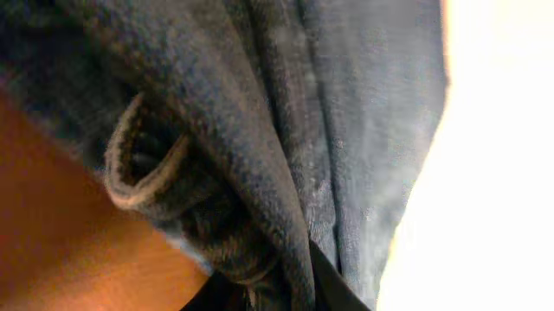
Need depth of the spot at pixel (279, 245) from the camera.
roughly 6.7 centimetres

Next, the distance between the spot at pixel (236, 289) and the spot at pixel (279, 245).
roughly 1.4 centimetres

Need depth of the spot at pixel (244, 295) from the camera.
roughly 6.1 centimetres

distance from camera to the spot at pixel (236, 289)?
roughly 6.3 centimetres

